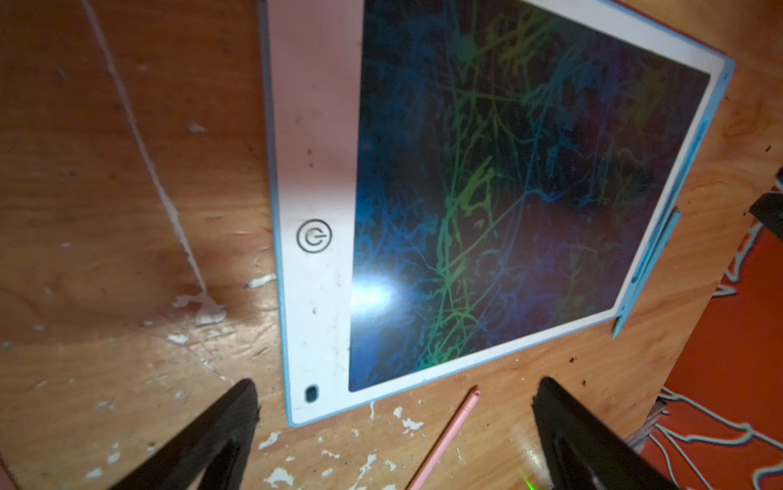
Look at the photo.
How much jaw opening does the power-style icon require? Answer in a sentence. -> My estimate is 1.3 centimetres.
